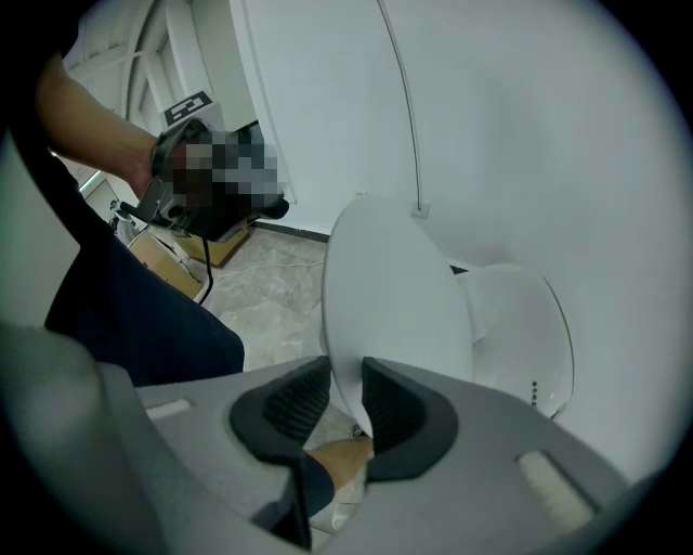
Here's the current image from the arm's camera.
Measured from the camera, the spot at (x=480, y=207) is 0.640 m away.
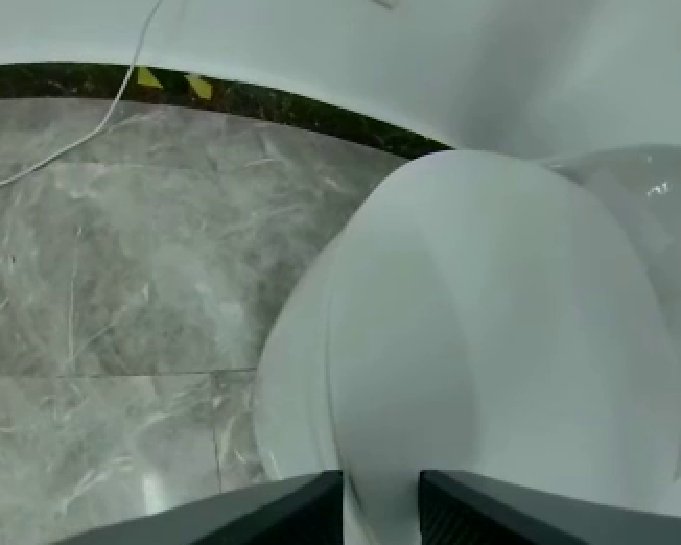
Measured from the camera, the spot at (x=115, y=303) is 0.487 m away.
